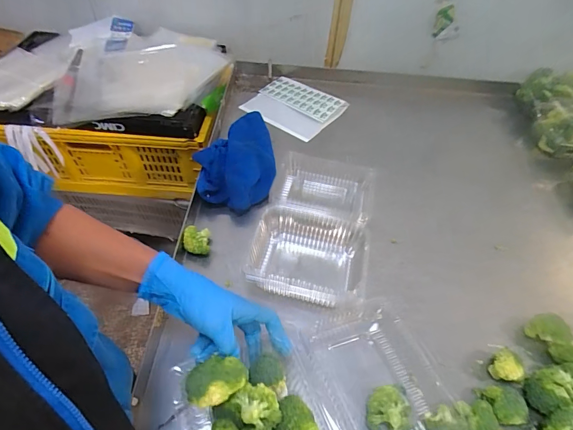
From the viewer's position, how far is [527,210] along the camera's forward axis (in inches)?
29.02

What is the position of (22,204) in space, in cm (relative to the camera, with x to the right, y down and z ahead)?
(-24.1, -0.9, 32.7)

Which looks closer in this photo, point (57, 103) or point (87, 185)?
point (57, 103)

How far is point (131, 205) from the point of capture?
1149 mm

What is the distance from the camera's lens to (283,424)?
35.9cm

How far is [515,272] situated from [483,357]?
0.585ft

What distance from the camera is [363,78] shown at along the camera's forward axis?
0.993 m

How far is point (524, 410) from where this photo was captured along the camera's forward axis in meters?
0.435

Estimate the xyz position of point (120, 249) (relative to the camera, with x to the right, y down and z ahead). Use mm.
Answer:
(-180, 37, 388)

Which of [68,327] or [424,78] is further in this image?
[424,78]

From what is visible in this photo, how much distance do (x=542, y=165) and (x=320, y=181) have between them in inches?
21.50

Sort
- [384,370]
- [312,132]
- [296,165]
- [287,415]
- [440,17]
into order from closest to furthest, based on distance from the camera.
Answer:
1. [287,415]
2. [384,370]
3. [296,165]
4. [312,132]
5. [440,17]

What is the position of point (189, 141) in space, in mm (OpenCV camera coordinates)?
(-234, -177, 860)

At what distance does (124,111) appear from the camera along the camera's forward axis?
0.842m

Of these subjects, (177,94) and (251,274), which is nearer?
(251,274)

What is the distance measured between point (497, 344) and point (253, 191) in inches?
17.87

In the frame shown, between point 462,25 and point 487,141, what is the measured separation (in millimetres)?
323

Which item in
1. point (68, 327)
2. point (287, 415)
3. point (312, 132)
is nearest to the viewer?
point (68, 327)

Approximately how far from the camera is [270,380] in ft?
1.297

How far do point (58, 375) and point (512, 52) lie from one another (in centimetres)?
123.0

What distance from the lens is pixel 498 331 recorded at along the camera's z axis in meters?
0.544

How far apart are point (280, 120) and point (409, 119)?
1.147 feet

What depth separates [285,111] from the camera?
0.868 meters
